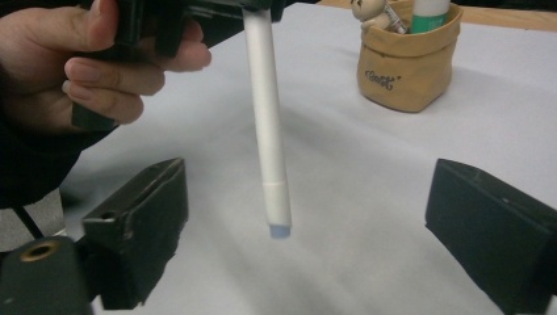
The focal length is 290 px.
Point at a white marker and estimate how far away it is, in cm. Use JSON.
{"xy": [258, 29], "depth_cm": 13.3}
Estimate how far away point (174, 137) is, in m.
0.336
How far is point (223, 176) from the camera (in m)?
0.267
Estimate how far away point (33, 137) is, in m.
0.210
